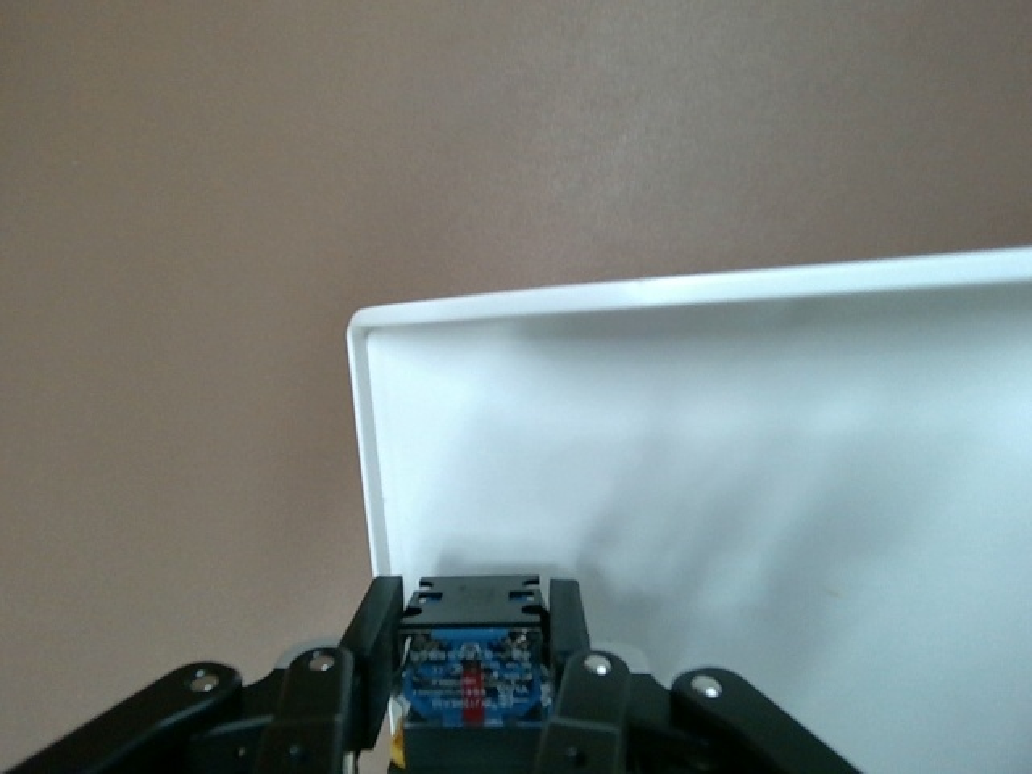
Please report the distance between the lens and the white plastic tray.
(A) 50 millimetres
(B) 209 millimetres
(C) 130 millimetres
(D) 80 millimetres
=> B
